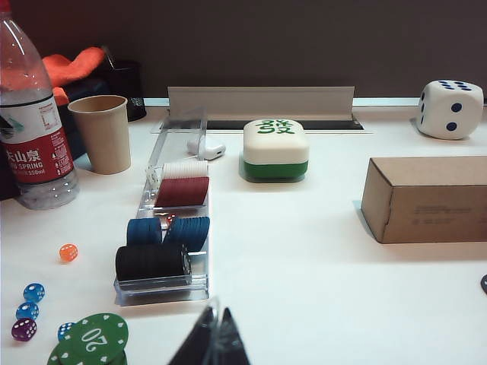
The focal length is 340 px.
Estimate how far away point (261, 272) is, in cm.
31.8
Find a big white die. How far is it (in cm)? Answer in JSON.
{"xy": [450, 103], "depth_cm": 55.3}
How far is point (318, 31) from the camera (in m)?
0.655
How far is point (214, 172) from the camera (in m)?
0.485
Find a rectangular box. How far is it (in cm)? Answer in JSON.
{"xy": [420, 199], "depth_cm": 32.8}
